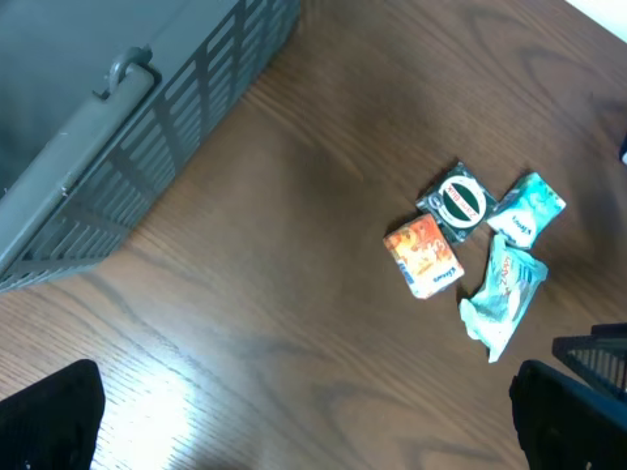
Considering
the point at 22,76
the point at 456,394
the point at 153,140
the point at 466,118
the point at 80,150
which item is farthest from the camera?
the point at 466,118

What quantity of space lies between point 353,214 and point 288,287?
105 millimetres

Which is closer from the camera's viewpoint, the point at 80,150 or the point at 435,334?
the point at 80,150

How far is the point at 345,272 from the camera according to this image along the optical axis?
0.45m

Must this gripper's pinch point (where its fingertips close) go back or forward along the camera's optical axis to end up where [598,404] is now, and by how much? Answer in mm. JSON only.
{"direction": "back", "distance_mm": 22}

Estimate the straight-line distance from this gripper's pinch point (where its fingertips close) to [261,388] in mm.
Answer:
349

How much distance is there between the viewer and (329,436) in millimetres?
425

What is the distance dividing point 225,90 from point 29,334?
0.957 ft

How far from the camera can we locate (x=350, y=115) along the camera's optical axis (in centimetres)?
47.1

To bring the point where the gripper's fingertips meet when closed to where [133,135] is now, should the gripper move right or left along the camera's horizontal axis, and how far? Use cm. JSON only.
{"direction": "left", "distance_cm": 8.7}

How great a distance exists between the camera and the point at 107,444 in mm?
388

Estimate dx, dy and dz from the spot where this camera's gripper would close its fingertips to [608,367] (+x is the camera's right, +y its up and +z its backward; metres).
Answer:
(0.215, -0.062, -0.212)

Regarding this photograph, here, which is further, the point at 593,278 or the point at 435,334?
the point at 593,278

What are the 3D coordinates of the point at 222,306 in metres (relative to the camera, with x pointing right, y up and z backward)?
(-0.091, -0.071, -0.423)

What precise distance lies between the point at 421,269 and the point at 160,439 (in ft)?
0.99

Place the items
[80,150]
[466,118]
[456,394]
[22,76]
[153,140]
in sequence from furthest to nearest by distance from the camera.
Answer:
[466,118]
[456,394]
[22,76]
[153,140]
[80,150]

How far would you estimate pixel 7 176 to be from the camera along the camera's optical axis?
0.38 meters

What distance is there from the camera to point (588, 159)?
1.696 ft

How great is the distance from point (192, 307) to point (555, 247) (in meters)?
0.41

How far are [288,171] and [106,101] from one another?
303 millimetres

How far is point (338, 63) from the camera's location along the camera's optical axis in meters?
0.48

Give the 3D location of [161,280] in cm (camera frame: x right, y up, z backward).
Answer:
(-15.1, -4.5, -41.5)

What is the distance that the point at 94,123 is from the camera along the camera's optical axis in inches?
5.88

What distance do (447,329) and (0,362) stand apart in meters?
0.44

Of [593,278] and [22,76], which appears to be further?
[593,278]

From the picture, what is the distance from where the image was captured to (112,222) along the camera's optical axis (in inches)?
11.87

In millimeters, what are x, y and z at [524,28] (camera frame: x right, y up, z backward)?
(260, 255, -525)
